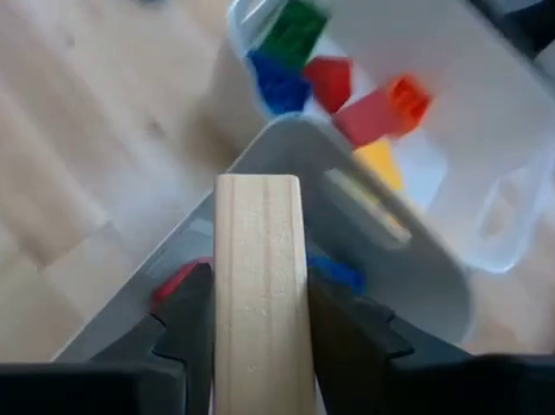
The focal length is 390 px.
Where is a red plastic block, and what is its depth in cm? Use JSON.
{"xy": [328, 69], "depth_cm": 26.0}
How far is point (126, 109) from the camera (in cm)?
23.6
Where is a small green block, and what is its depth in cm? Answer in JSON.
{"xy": [287, 43], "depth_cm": 25.4}
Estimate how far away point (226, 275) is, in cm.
9.9
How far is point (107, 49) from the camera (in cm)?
24.0
